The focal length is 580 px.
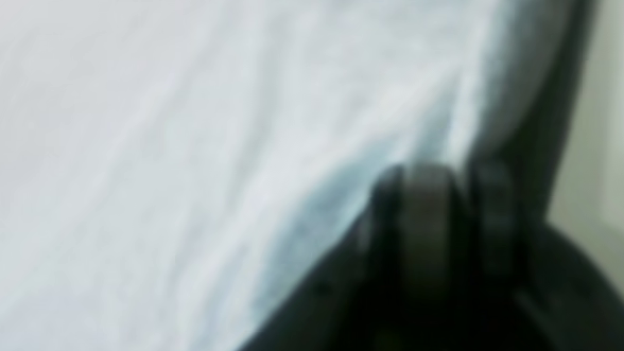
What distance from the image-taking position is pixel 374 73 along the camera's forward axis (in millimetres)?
151

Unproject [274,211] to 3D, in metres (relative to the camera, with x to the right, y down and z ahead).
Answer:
(-0.009, 0.010, 0.165)

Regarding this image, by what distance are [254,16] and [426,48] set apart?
0.076 m

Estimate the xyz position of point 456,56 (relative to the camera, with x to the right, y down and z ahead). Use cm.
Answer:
(3.2, -2.6, 12.6)

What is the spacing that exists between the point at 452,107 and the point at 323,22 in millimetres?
63

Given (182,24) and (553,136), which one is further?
(182,24)

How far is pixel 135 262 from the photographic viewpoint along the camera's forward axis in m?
0.229

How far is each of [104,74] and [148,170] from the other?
0.206ft

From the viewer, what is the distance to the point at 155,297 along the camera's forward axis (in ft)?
0.707

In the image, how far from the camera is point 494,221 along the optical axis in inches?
3.49

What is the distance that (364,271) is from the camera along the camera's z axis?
8.8 centimetres

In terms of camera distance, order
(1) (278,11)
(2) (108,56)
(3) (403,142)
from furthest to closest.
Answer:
1. (2) (108,56)
2. (1) (278,11)
3. (3) (403,142)

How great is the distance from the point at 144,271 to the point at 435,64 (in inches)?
5.44

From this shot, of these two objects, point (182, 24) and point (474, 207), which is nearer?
point (474, 207)

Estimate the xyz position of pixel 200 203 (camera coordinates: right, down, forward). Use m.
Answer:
(-0.035, 0.010, 0.204)

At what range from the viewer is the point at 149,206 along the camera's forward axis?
22.8 cm

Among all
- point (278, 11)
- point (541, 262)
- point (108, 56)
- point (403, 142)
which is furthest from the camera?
point (108, 56)

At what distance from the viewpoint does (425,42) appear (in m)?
0.140

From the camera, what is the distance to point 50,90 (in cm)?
31.8

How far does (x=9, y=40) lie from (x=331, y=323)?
0.354 meters

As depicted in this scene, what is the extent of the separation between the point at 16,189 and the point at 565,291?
312mm

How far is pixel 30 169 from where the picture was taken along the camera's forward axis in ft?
1.052
